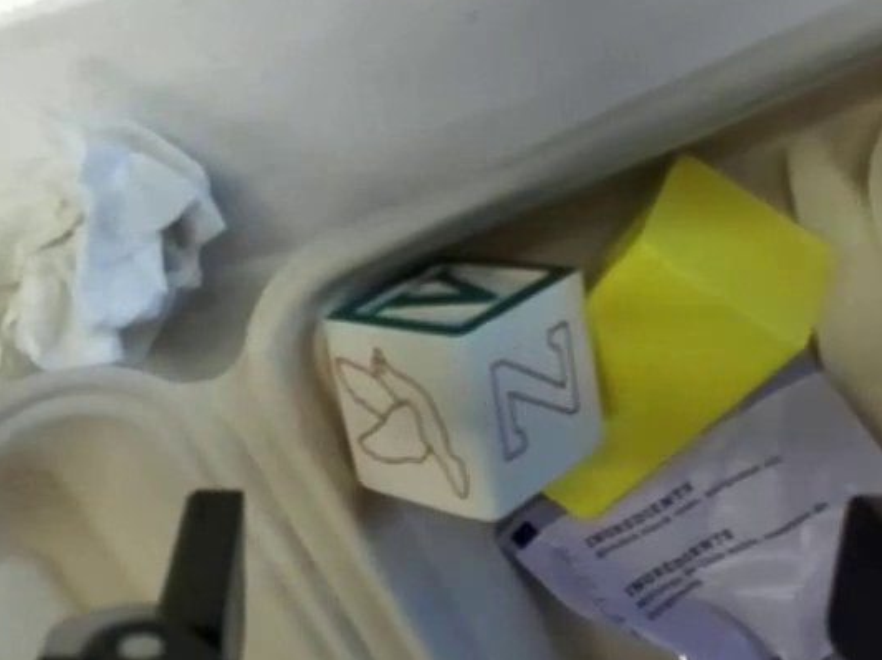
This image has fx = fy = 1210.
**Question:** Do you know how wide the white bird-printed cube is (mm)? Digits only.
**Answer:** 40

**Question:** Next, the distance between the white bird-printed cube near (459, 343) and the yellow block near (717, 272). Answer in mm. Digits only.
**Answer:** 43

**Question:** Estimate how far from the lens the yellow block is. Answer in mm. Digits only.
**Answer:** 182

